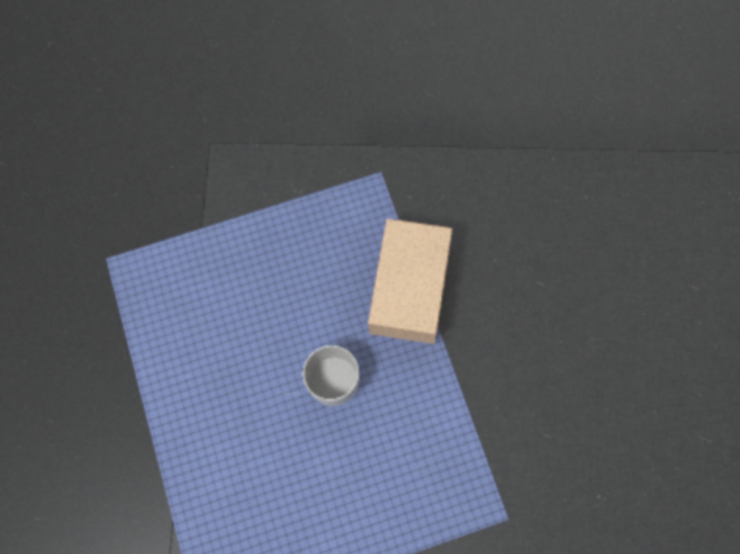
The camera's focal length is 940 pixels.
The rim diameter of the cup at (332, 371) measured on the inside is 6.1 cm.
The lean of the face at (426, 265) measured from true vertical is 90°.
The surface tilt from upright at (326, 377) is 90°.
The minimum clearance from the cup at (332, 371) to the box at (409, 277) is 4.0 cm.
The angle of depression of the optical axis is 72°.
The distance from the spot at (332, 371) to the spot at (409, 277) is 14.4 cm.
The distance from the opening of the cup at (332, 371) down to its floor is 4.6 cm.
